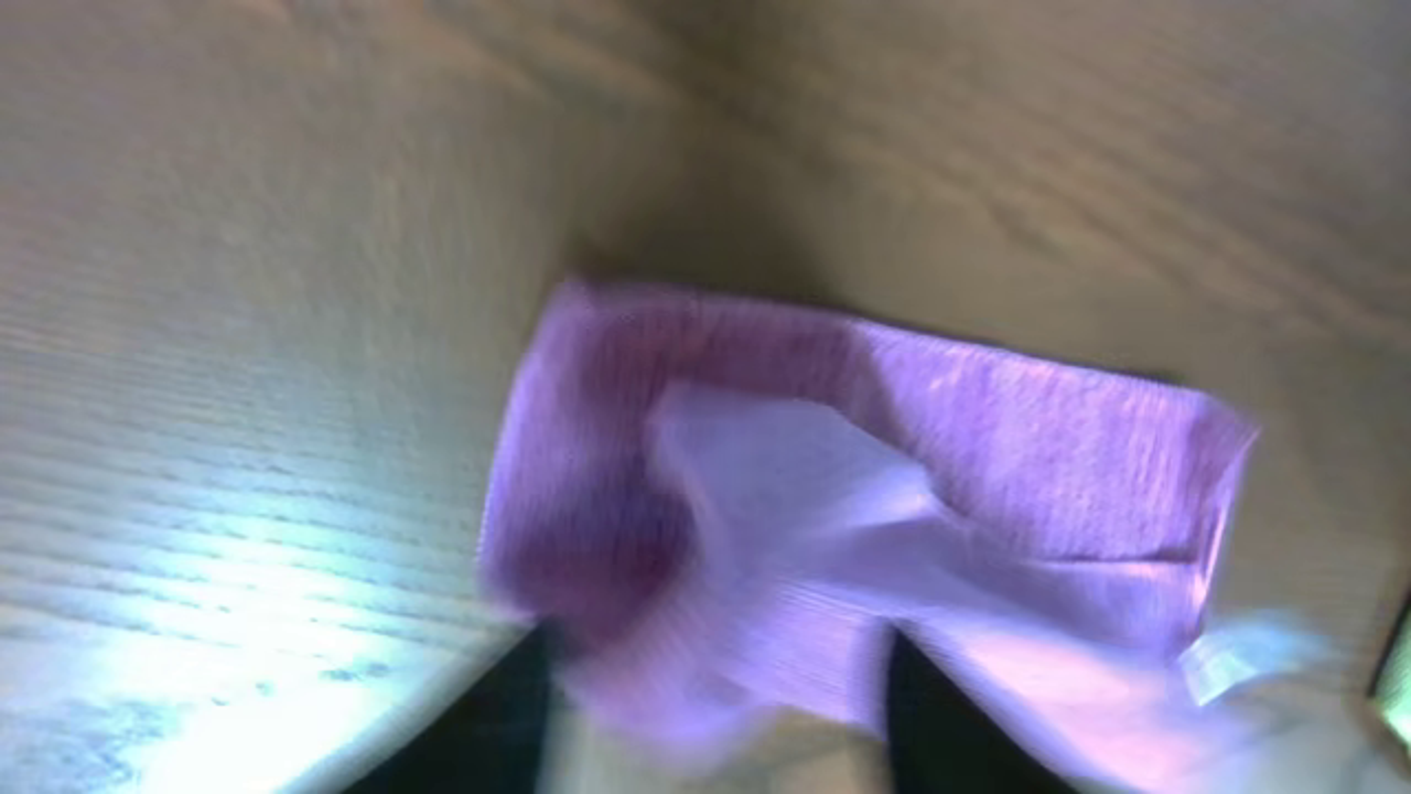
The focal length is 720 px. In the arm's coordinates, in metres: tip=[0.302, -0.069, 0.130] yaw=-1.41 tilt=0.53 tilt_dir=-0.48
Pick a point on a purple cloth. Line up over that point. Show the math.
Purple cloth: pixel (1081, 462)
Where the gripper would land: (561, 485)
Offset right in the image ~ 0.208 m
Offset up in the image ~ 0.002 m
Image right, in the arm's axes = (cos(yaw), sin(yaw)) = (cos(-1.41), sin(-1.41)) = (0.160, -0.987)
Image up, in the arm's axes = (-sin(yaw), cos(yaw)) = (0.987, 0.160)
Move = offset right * image right + offset up * image up = 0.208 * (0.160, -0.987) + 0.002 * (0.987, 0.160) = (0.035, -0.205) m
Target = tip + move = (0.302, -0.069) + (0.035, -0.205) = (0.337, -0.274) m
Length of the move = sqrt(0.035**2 + (-0.205)**2) = 0.208 m
Lined up before the move (within 0.02 m)? 0.208 >= 0.02, so no
